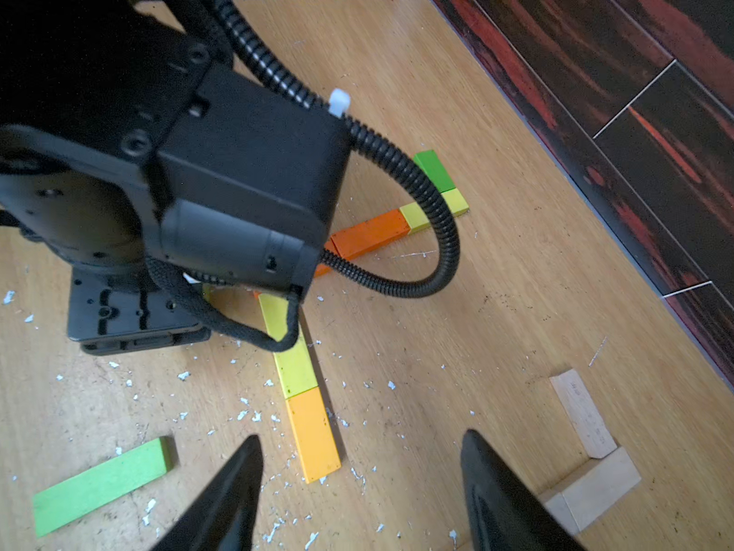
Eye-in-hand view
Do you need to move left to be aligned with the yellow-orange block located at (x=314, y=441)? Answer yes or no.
yes
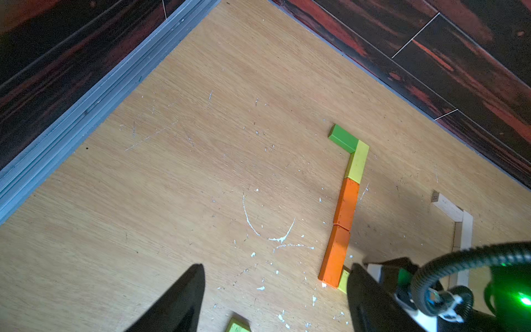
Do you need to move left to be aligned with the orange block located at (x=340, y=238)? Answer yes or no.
no
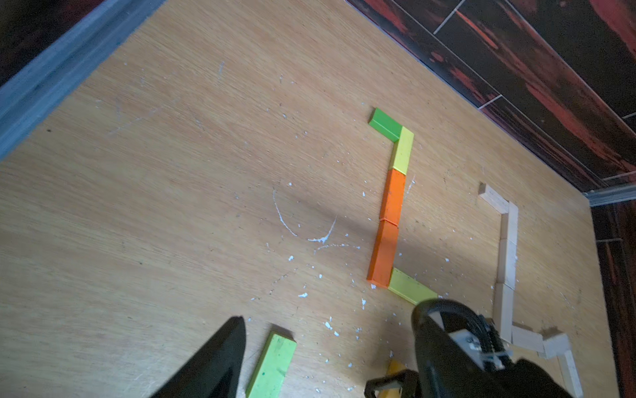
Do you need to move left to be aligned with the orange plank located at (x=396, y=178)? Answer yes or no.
no
